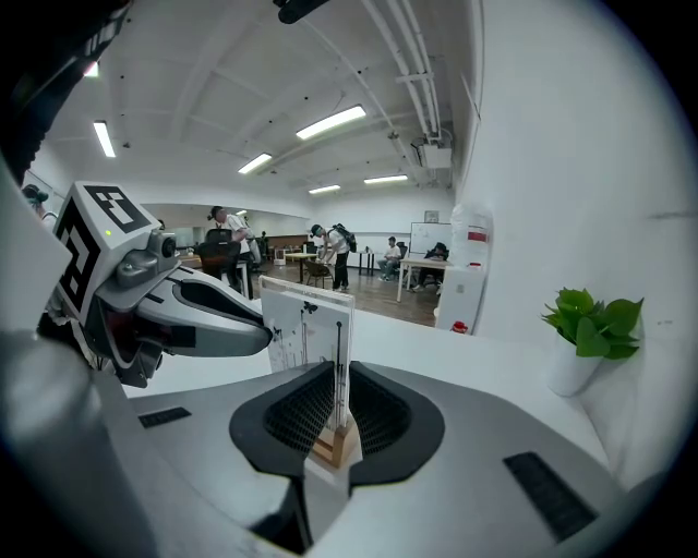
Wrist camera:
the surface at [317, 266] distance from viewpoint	2.88 m
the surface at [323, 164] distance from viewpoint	3.79 m
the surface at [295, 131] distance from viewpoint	2.63 m
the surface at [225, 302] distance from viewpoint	0.13 m
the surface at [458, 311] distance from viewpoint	1.03 m
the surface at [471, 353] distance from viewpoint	0.30 m
